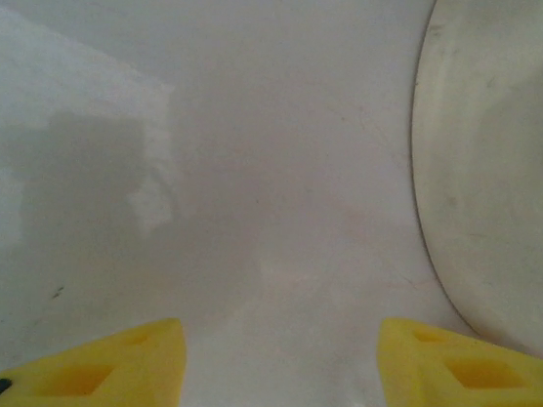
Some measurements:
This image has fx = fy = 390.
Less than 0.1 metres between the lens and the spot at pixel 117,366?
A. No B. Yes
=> B
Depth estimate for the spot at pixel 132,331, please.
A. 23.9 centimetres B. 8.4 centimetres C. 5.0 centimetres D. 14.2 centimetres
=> B
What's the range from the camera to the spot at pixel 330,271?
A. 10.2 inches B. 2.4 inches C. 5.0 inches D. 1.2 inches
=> C
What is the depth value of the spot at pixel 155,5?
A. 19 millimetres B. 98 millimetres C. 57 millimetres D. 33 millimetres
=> B
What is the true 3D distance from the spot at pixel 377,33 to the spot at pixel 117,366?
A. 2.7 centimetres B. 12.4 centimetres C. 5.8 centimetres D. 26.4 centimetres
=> B
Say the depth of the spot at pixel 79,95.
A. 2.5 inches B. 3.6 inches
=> B
